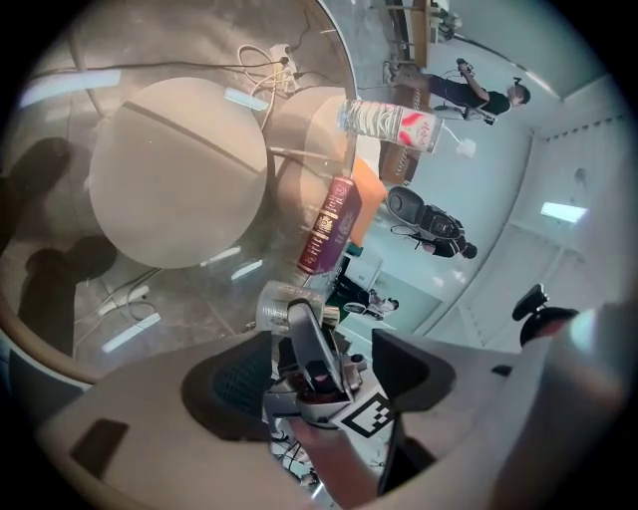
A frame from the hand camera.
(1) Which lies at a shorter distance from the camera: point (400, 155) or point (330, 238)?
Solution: Point (330, 238)
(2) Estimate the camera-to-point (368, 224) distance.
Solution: 1.00 metres
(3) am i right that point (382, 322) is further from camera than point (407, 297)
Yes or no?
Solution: Yes
